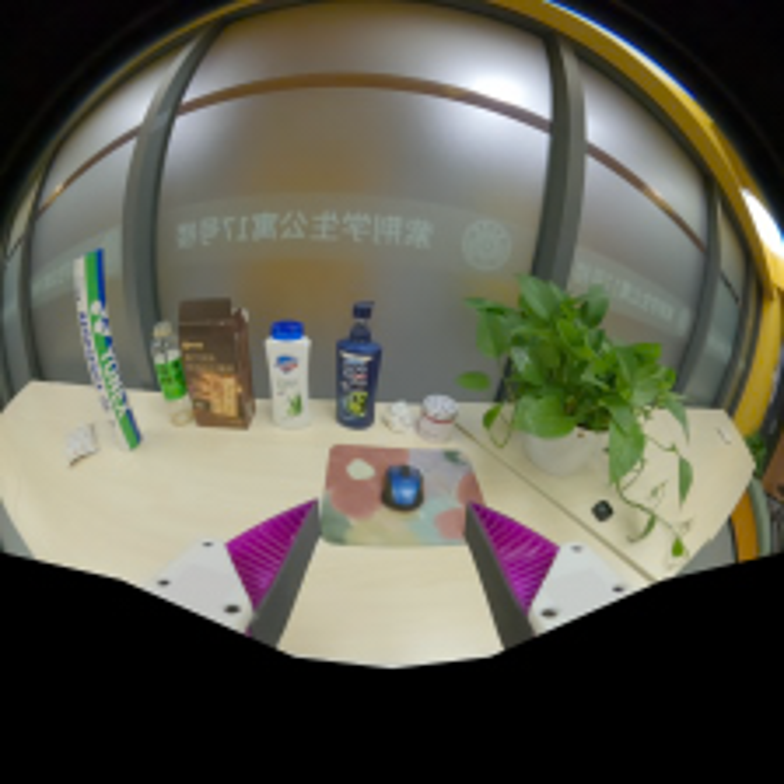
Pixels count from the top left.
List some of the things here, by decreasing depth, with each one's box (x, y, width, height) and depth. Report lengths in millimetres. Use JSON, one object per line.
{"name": "small white object", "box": [382, 402, 31, 32], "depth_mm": 602}
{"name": "small white object", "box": [416, 396, 42, 45], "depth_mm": 557}
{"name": "dark blue pump bottle", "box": [336, 301, 46, 129], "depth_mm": 516}
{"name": "small white object", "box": [346, 458, 32, 22], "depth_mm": 498}
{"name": "white bottle", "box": [266, 322, 46, 105], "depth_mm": 488}
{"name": "brown box", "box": [178, 298, 78, 129], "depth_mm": 451}
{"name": "green potted plant", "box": [466, 276, 227, 284], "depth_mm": 444}
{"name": "blue computer mouse", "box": [382, 466, 42, 45], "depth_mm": 436}
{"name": "small black square object", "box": [592, 500, 20, 22], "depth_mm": 434}
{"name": "colorful mouse pad", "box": [322, 444, 161, 102], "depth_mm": 422}
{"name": "small white object", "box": [528, 542, 106, 92], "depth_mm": 69}
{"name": "small white object", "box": [144, 539, 108, 95], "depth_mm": 68}

